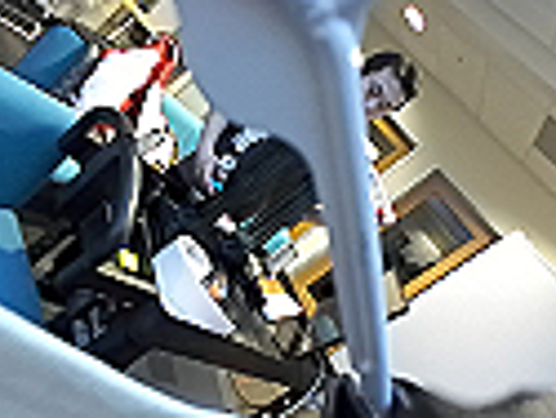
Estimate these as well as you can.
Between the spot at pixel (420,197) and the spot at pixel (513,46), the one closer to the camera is the spot at pixel (513,46).
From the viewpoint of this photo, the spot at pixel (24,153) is 1.01 metres away.
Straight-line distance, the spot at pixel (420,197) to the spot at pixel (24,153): 3.50 metres.
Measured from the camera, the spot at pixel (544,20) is 2.22 metres away.
